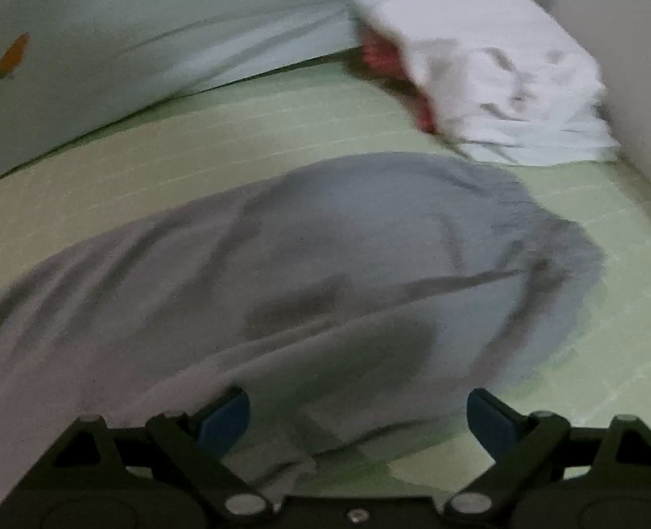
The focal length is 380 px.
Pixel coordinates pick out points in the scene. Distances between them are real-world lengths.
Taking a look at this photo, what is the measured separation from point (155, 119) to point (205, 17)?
0.465ft

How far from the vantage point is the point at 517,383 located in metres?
0.21

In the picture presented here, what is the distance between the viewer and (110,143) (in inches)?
15.89

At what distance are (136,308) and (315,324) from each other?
12.3 cm

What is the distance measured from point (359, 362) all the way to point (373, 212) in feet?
0.41

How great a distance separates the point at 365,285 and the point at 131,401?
0.16 m

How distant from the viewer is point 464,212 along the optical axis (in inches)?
10.45

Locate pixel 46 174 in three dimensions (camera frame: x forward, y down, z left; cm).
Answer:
(37.6, -11.7, 34.3)

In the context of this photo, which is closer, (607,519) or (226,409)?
(607,519)

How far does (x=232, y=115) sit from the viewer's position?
0.43m

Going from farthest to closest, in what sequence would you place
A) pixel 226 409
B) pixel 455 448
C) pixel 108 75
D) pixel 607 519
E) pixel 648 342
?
pixel 108 75
pixel 648 342
pixel 455 448
pixel 226 409
pixel 607 519

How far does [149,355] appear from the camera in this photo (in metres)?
0.21

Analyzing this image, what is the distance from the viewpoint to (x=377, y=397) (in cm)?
18.5

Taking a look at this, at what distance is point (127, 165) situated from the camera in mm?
368

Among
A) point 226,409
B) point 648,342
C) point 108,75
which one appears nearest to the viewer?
point 226,409

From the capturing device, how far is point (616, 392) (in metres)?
0.20

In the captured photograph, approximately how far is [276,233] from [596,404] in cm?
24.9

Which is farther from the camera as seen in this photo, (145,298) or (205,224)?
(205,224)

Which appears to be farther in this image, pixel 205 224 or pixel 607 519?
pixel 205 224

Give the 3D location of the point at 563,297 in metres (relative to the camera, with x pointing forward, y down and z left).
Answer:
(0.201, 0.018, -0.142)

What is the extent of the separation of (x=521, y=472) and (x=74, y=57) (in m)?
0.50

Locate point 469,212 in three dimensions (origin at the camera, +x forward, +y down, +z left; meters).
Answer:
(0.265, -0.039, -0.103)

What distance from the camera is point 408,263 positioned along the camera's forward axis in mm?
247
